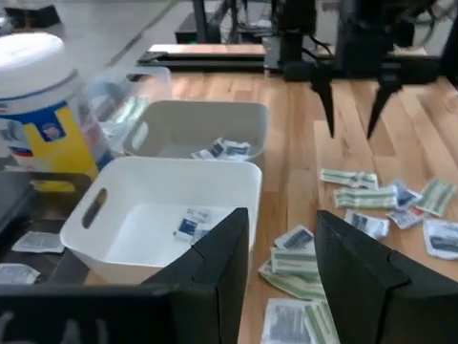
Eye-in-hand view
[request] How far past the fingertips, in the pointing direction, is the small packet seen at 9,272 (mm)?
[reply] ~194 millimeters.
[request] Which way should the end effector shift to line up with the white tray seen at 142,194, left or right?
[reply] Left.
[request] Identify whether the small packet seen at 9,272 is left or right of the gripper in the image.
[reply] Left.
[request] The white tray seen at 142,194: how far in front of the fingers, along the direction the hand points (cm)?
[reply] ~28.8 centimeters.
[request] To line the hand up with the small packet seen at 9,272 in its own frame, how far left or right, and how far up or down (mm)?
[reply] Left 296 millimeters; down 170 millimeters.
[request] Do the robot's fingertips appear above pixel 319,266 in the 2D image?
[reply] Yes.
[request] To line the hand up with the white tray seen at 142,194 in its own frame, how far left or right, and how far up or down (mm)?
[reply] Left 168 millimeters; down 113 millimeters.
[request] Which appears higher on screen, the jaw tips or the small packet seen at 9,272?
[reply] The jaw tips.
